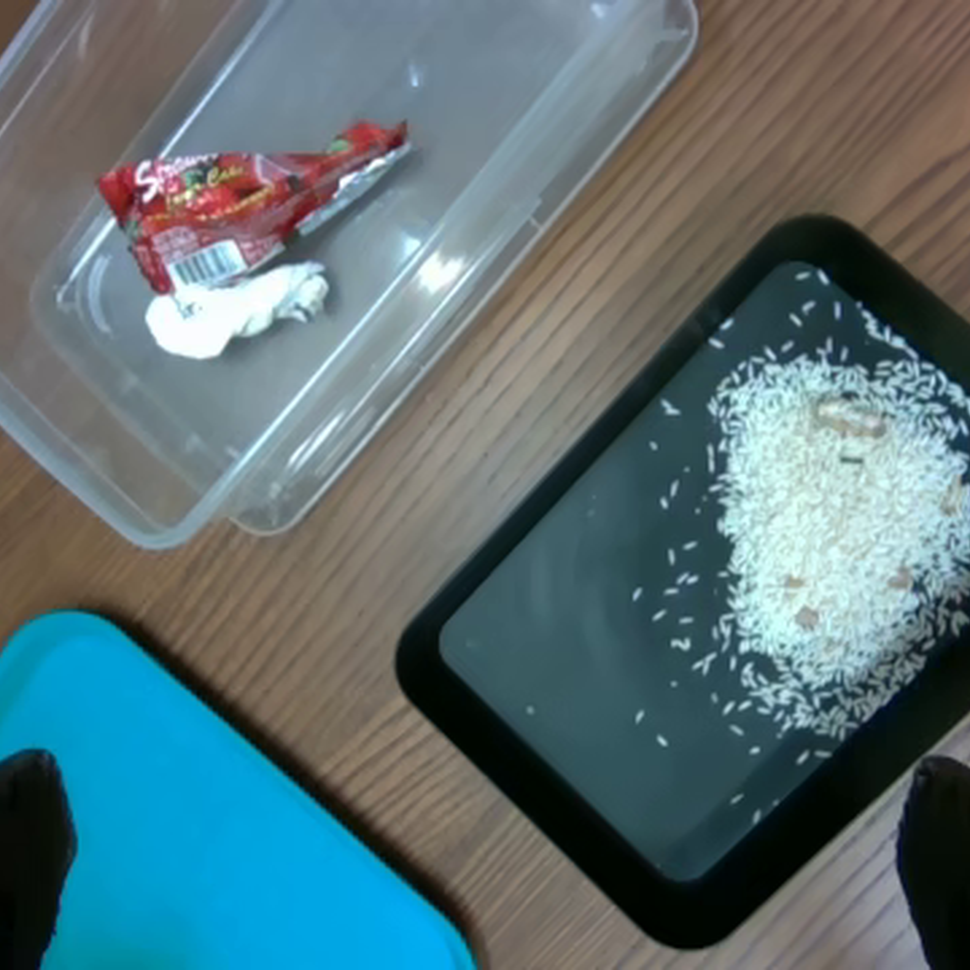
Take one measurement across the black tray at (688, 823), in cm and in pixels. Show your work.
Real size ≈ 20.0 cm
Edge pixels: (604, 418), (933, 740)
Apparent size = sqrt((933 - 604)^2 + (740 - 418)^2) = 460 px
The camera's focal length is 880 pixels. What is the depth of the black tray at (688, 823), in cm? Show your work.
Depth = focal length * real size / apparent size = 880 * 20.0 / 460 = 38.3 cm
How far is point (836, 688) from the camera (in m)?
0.390
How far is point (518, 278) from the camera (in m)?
0.415
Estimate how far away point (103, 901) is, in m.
0.465
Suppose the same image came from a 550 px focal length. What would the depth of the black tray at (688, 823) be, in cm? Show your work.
Depth = focal length * real size / apparent size = 550 * 20.0 / 460 = 23.9 cm
